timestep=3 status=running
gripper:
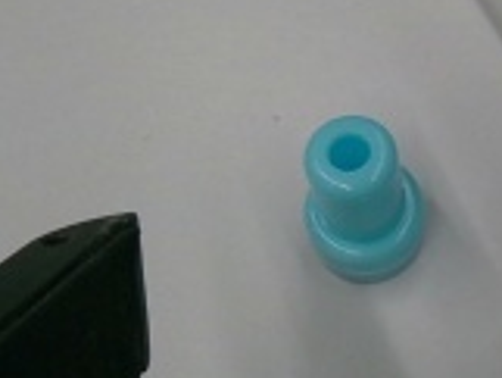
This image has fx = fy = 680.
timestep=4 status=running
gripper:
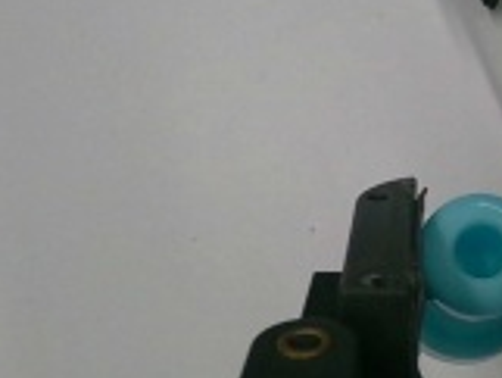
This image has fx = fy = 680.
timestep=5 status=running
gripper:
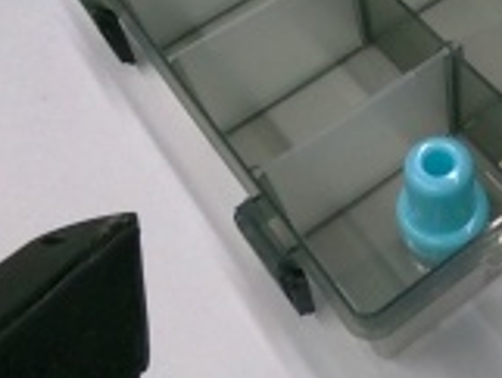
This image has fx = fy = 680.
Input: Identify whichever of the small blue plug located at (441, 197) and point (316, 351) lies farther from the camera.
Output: Point (316, 351) is more distant.
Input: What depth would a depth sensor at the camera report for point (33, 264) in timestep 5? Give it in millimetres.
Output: 81 mm.
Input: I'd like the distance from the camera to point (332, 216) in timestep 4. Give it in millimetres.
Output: Roughly 191 mm from the viewpoint.
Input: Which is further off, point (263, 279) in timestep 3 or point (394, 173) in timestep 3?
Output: Point (263, 279) in timestep 3 is more distant.
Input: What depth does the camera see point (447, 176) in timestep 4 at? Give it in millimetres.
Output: It's roughly 186 mm from the lens.
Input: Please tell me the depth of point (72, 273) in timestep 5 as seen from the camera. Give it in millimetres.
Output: That's 79 mm.
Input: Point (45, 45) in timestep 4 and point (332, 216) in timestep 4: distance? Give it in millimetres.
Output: Approximately 113 mm.
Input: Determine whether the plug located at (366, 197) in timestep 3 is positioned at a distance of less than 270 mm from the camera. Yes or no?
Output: Yes
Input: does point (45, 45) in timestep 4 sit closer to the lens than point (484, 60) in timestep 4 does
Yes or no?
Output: No
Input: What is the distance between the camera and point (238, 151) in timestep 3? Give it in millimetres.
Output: Around 175 mm.
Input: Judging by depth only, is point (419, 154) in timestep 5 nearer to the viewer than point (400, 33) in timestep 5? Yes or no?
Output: Yes
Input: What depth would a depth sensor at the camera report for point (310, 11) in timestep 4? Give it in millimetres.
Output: Close to 219 mm.
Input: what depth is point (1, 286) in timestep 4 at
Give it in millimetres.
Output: Roughly 208 mm from the viewpoint.
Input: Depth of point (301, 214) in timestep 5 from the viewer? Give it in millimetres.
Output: I'd estimate 197 mm.
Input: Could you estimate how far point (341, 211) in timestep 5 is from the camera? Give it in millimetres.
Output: I'd say 209 mm.
